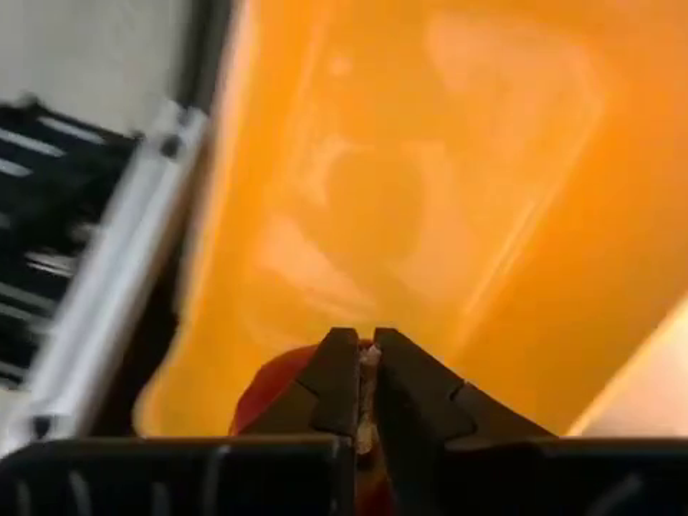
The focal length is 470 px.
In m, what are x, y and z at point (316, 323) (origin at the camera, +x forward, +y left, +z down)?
(0.211, 0.013, 0.030)

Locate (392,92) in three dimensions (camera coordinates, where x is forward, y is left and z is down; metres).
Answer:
(0.168, -0.017, -0.059)

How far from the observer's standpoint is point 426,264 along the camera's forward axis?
0.196 meters

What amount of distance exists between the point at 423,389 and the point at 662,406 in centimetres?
22.0

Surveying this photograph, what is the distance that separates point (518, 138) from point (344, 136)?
0.064 meters

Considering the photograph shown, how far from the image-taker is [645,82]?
15.9cm

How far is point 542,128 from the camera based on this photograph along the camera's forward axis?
17.1cm

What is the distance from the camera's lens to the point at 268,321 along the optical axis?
0.685ft

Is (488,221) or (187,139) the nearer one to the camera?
(187,139)

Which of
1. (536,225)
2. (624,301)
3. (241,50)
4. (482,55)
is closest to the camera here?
(241,50)

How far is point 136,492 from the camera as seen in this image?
0.034m

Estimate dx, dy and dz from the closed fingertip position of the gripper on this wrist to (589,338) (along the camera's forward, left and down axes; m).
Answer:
(0.036, -0.069, 0.006)

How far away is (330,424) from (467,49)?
0.469ft

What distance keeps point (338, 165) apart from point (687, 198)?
10.9cm

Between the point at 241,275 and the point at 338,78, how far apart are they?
8.7 cm

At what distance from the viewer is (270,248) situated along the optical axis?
19.2cm

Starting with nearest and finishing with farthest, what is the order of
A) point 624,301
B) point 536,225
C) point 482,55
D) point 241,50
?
point 241,50 → point 624,301 → point 482,55 → point 536,225

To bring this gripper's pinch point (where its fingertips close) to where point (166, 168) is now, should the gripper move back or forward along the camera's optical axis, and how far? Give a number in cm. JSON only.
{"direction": "forward", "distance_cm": 2.8}

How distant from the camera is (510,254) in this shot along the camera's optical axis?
193 mm

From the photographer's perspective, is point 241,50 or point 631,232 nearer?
point 241,50

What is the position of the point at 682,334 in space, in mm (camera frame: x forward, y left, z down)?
(211, -152, 34)

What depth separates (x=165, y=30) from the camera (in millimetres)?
166

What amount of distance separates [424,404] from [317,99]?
13.1 centimetres

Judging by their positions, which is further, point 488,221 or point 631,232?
point 488,221

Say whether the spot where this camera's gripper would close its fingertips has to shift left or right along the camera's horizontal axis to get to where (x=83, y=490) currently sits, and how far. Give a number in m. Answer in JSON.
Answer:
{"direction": "left", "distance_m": 0.026}

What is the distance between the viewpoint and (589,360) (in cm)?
14.2

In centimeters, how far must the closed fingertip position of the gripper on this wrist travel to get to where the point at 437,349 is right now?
11.4
